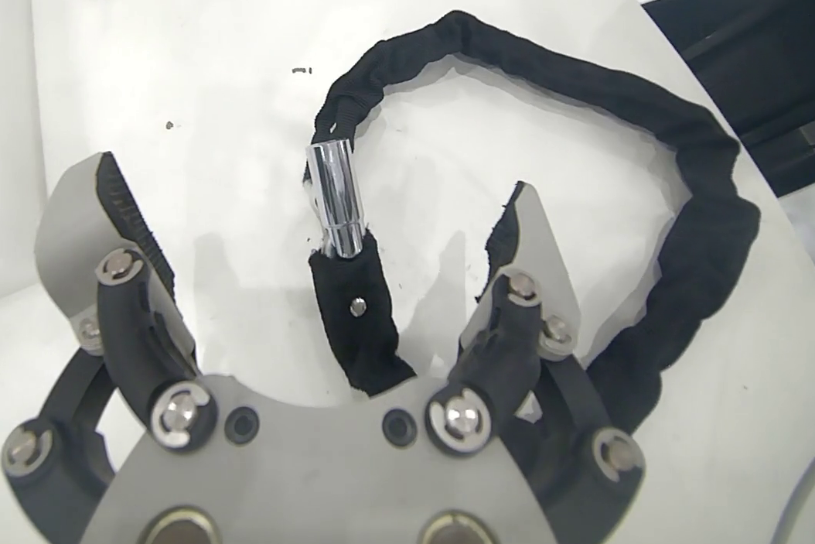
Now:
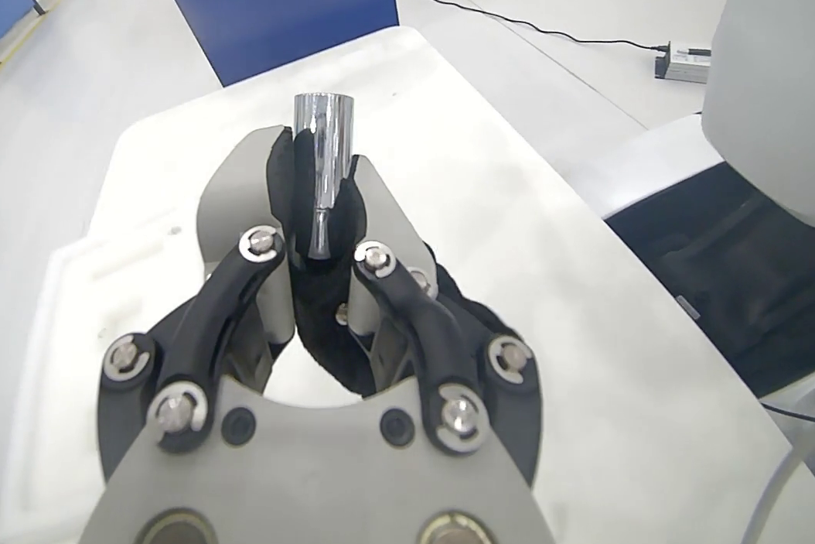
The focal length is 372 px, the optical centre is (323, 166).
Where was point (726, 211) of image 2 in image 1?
[685, 45]
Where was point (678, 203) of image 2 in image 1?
hidden
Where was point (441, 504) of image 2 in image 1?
on the gripper
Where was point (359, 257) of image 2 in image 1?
moved
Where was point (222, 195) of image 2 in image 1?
moved
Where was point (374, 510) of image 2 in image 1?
on the gripper
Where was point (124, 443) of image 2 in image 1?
on the gripper
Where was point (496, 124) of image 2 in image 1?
out of view
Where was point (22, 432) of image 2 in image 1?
out of view
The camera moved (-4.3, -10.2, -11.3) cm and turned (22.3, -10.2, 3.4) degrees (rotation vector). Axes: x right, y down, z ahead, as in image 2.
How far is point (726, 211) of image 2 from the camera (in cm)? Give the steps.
Same point in image 1: (685, 45)
Lens distortion: too large to triangulate
Depth ≈ 58.4 cm
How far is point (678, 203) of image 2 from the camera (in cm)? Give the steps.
Same point in image 1: hidden, so can't triangulate
Depth ≈ 59.6 cm
